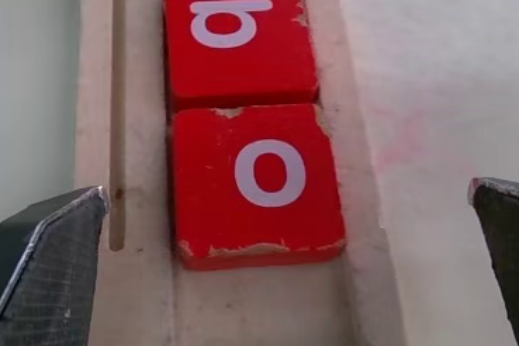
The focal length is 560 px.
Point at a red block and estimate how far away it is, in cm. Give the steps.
Position in the image: (258, 204)
Opposite edges: (174, 191), (336, 181)
Size in pixels = sqrt((336 - 174)^2 + (191 - 181)^2) = 162 px
Actual size ≈ 3.1 cm
Distance from the camera = focal length * actual size / size in pixels = 560 * 3.1 / 162 = 10.7 cm
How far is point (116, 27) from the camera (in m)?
0.13
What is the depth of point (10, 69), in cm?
12.7
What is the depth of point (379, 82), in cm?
13.3
